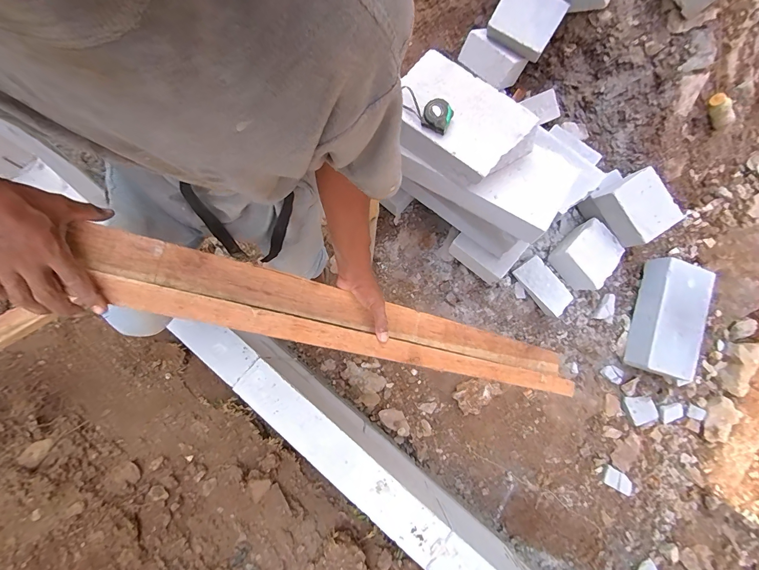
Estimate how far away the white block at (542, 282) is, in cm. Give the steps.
Opposite edges: (522, 264), (564, 310)
Actual span ≈ 21.9 cm
Span in the image = √((564 − 522)² + (310 − 264)²) = 62 px
Focal length ≈ 350 px
Depth = focal length × actual span / span in the image = 350 × 21.9 / 62 = 123.6 cm
